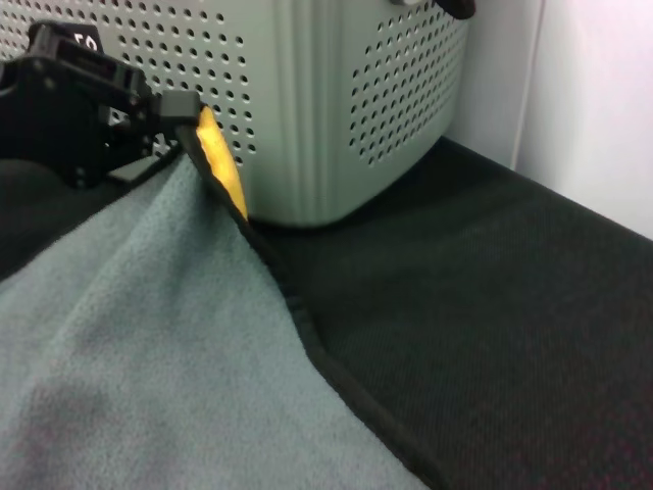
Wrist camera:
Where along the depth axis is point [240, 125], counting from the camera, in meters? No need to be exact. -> 0.34
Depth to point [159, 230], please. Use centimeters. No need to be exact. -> 31
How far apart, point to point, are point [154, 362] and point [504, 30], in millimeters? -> 357
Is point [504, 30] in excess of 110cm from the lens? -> no
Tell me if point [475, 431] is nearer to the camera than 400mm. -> yes
